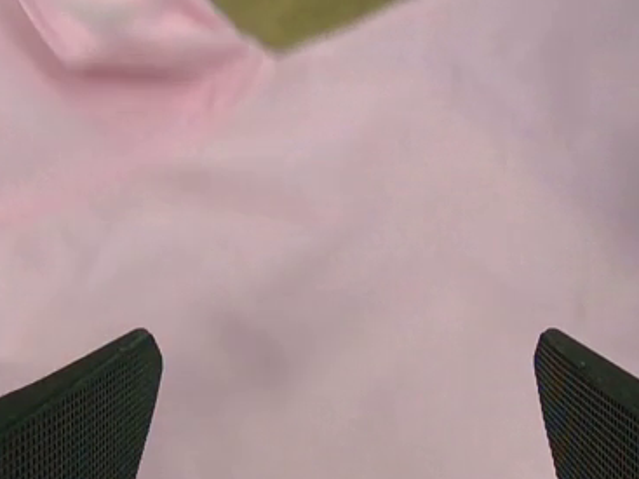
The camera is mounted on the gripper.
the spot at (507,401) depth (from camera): 12 inches
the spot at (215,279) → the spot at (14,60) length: 5 inches
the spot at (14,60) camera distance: 11 inches
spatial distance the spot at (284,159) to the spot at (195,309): 3 inches
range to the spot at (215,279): 11 inches
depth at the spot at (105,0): 12 inches
